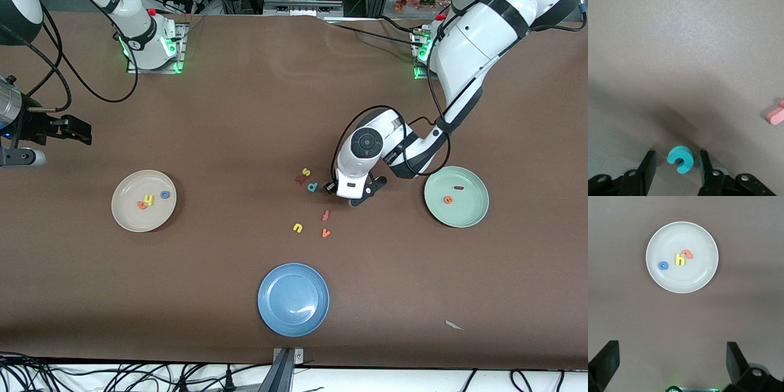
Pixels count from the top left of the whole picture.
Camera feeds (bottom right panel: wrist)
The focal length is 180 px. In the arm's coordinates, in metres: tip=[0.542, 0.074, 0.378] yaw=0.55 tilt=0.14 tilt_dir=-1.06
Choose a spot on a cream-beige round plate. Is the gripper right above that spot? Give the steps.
Cream-beige round plate: pixel (700, 275)
Going straight down, the gripper lands at: (682, 266)
Gap right in the picture: about 0.052 m
Gap up in the picture: about -0.028 m
Picture right, in the arm's axes = (cos(yaw), sin(yaw)) = (cos(0.55), sin(0.55)) = (0.853, 0.523)
Picture up, in the arm's axes = (-sin(yaw), cos(yaw)) = (-0.523, 0.853)
Move = gap right * picture right + gap up * picture up = 0.052 * (0.853, 0.523) + (-0.028) * (-0.523, 0.853) = (0.059, 0.003) m
Goal = tip + move = (0.542, 0.074) + (0.059, 0.003) = (0.601, 0.077) m
Length of the move = sqrt(0.059^2 + 0.003^2) = 0.059 m
Lined up (within 0.02 m)? 0.059 >= 0.02, so no
